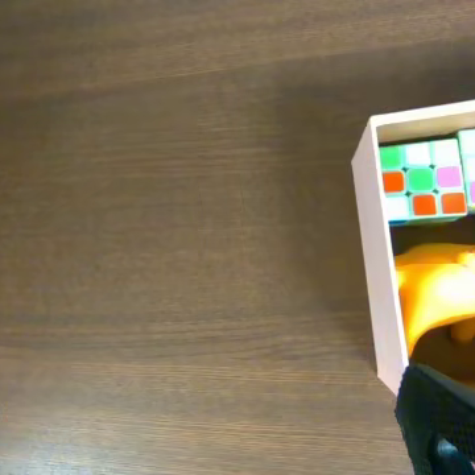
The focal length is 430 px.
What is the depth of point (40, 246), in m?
0.442
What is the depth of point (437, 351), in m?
0.343
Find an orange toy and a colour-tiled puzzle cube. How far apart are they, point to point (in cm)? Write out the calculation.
Orange toy: pixel (463, 283), depth ≈ 28.9 cm
Colour-tiled puzzle cube: pixel (422, 165), depth ≈ 30.9 cm
Offset across the image ≈ 8.5 cm
Depth offset = 30.9 - 28.9 = 2.0 cm
Distance = sqrt(offset across the image^2 + depth offset^2) = sqrt(8.5^2 + 2.0^2) = 8.7 cm
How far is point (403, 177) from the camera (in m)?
0.312
